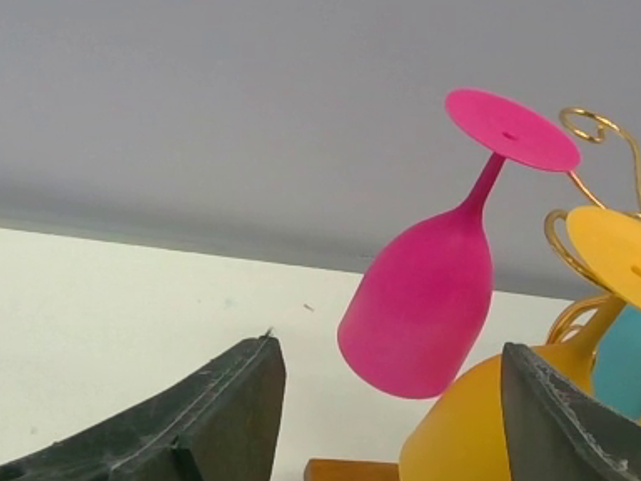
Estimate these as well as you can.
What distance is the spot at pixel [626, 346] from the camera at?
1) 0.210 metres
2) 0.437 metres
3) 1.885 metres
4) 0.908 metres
2)

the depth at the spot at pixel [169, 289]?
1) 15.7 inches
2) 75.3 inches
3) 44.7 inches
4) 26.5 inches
4)

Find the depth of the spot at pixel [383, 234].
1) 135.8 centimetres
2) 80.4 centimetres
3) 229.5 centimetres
2)

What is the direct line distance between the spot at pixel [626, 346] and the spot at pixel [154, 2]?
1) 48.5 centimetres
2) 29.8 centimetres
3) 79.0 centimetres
1)

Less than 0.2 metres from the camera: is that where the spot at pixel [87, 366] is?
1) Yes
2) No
2)

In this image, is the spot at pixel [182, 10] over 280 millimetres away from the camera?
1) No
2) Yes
2)

